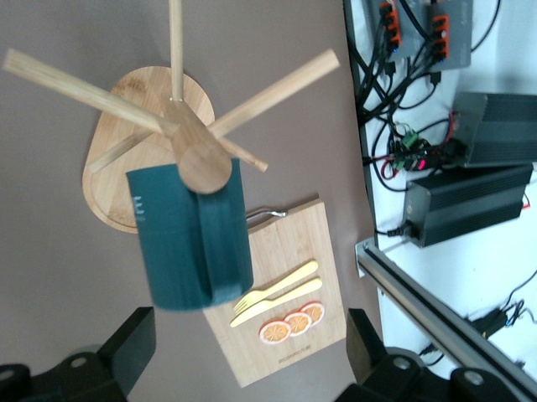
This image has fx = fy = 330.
Is it an upward or downward move in the gripper's image to point at the wooden mug tree near (181, 133)?
up
Should you shift left or right to be lined up with the wooden mug tree near (181, 133)?
left
From the fingertips, how far forward (along the gripper axis) is the wooden mug tree near (181, 133)?
1.5 cm
